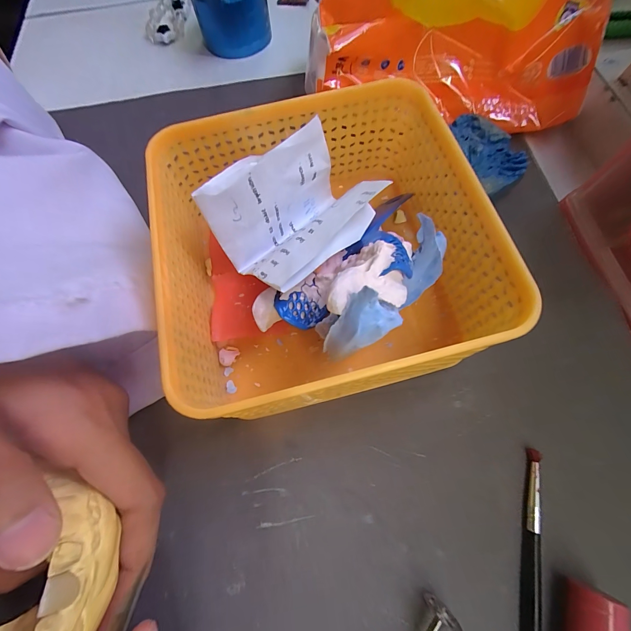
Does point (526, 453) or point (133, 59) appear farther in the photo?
point (133, 59)

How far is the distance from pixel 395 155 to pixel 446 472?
17.0cm

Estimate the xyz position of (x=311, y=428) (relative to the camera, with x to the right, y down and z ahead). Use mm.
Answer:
(-2, 56, 150)

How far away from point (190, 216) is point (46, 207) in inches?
2.57

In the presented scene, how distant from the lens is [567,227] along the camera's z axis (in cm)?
18.3

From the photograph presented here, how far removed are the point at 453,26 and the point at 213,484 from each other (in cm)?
28.2

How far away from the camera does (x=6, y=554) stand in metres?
0.084

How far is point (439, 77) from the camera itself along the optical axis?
0.192 metres

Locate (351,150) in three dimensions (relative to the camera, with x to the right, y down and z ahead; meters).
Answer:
(0.020, -0.095, 0.171)

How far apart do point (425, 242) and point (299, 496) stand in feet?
0.423

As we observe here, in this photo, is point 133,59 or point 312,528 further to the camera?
point 133,59

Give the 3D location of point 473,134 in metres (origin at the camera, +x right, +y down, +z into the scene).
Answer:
(0.099, -0.113, 0.188)

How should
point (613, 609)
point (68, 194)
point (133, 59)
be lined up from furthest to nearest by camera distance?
point (133, 59), point (68, 194), point (613, 609)

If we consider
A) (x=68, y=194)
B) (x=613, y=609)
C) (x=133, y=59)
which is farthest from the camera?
(x=133, y=59)

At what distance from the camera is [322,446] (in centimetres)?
14.8

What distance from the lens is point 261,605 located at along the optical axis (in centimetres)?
12.9

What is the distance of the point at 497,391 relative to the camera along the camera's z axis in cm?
15.5

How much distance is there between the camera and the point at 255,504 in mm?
141

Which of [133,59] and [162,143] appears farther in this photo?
[133,59]

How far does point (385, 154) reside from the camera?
0.177m

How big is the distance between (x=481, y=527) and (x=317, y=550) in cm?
7.3

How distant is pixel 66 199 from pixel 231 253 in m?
0.090

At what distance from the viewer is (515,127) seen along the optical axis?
7.80 inches
